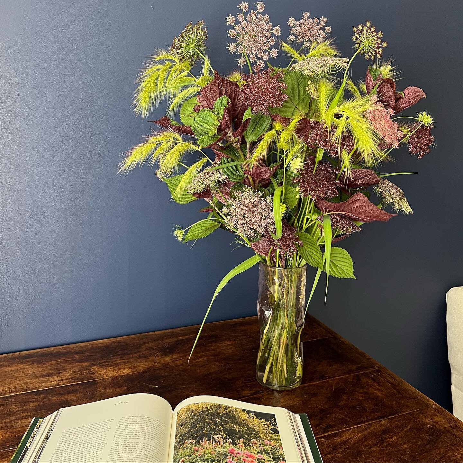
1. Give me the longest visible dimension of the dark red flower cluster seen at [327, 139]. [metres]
My estimate is 0.084m.
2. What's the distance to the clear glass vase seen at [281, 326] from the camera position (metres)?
I'd say 1.360m.
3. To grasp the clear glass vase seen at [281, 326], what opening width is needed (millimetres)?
My estimate is 91mm.
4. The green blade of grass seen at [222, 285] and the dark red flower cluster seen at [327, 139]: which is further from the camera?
The green blade of grass is farther.
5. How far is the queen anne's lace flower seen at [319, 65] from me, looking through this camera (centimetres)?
Roughly 117.0cm.
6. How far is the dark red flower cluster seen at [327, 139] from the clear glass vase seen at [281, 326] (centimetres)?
Around 41.9cm.
